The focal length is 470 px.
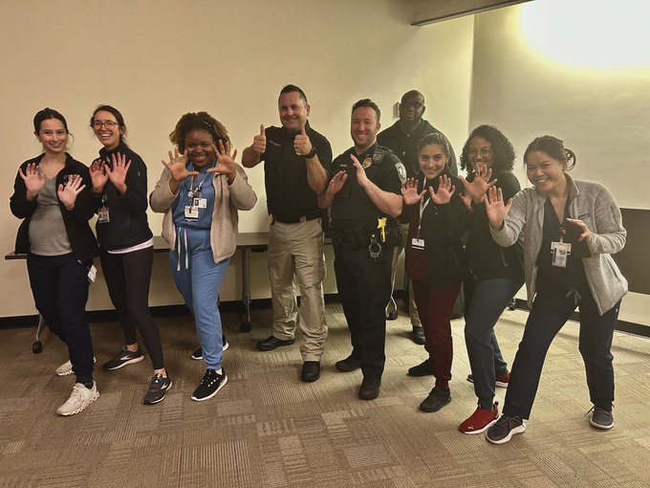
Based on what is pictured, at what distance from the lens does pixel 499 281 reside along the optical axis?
7.49 ft

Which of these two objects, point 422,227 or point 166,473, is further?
point 422,227

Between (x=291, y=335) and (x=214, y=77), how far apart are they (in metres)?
2.23

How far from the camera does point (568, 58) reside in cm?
378

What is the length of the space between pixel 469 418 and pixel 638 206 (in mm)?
2303

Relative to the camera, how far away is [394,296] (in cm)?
466

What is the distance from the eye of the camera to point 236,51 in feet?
12.9

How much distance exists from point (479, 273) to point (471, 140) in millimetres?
693

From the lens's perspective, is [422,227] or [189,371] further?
[189,371]

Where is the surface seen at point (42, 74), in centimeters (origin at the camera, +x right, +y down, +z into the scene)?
(-216, -130, 356)

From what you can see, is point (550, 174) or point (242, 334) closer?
point (550, 174)

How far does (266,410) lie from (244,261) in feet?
5.04

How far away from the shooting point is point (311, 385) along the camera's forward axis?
2855mm

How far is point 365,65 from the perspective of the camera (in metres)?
4.26

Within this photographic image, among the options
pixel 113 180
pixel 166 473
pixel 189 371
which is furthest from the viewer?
pixel 189 371

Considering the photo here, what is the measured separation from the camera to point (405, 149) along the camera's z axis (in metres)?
3.67

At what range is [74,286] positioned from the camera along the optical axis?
2.48 metres

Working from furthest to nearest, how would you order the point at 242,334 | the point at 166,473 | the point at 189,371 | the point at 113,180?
the point at 242,334
the point at 189,371
the point at 113,180
the point at 166,473

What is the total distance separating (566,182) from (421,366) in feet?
4.75

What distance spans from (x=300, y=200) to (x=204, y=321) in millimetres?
931

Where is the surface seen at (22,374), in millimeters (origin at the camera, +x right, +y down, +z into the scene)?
(-1937, 835, 2979)

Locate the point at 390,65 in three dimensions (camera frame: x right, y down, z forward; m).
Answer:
(0.61, -1.66, 4.33)

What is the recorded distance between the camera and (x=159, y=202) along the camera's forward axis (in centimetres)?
251
